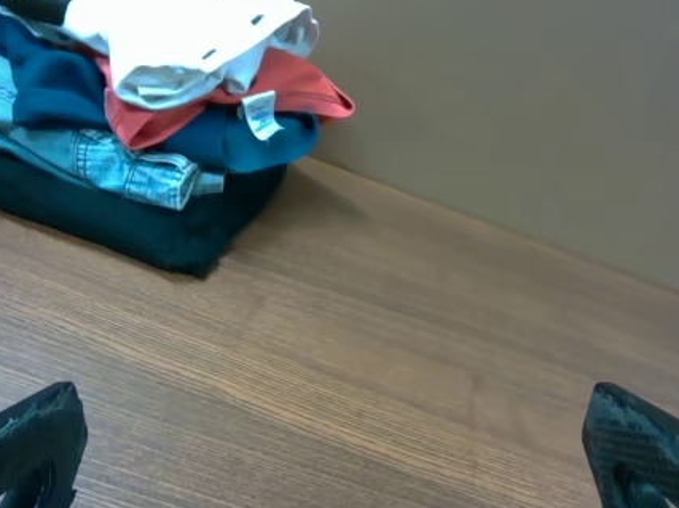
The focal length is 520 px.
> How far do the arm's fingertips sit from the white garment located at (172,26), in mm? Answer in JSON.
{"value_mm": 355}
